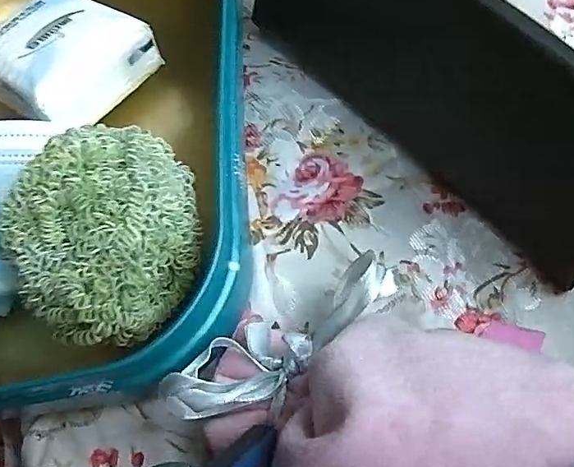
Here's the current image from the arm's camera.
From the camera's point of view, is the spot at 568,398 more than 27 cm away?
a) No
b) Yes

a

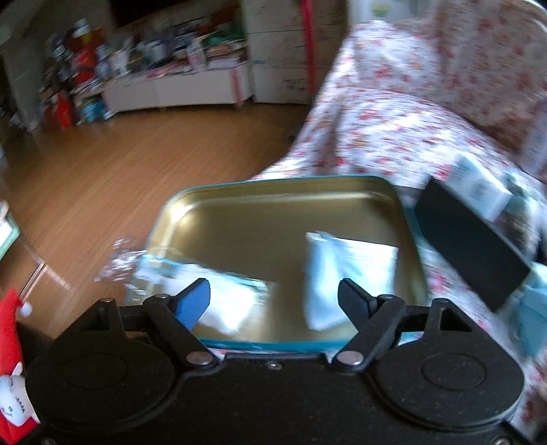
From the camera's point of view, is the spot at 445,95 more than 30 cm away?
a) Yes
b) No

a

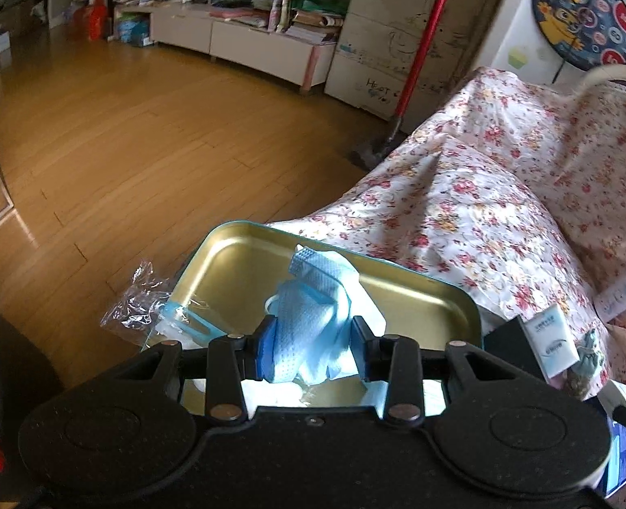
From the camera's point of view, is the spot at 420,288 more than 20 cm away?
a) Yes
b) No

a

